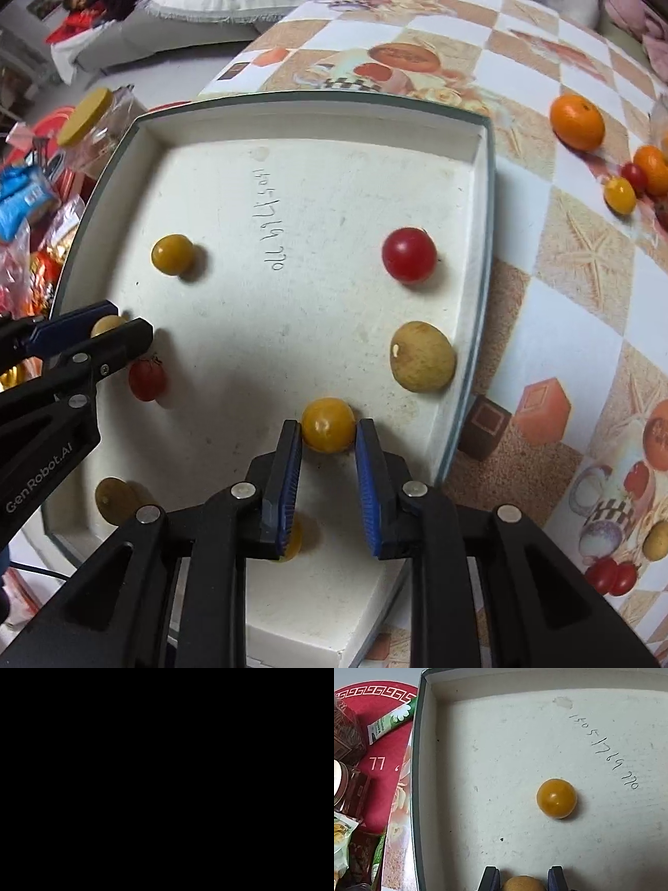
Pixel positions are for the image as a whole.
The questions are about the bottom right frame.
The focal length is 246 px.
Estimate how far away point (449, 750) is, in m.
0.15
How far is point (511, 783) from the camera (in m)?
0.14
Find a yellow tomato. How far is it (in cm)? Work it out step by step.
Position in the image: (556, 798)
Edges: (538, 789), (575, 807)
Size in the image = sqrt((575 - 538)^2 + (807 - 789)^2) = 41 px
Real size ≈ 2.2 cm
Depth = focal length * real size / size in the image = 246 * 2.2 / 41 = 13.2 cm
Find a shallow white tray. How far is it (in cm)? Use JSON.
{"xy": [426, 777], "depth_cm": 13.0}
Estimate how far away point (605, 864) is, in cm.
13.3
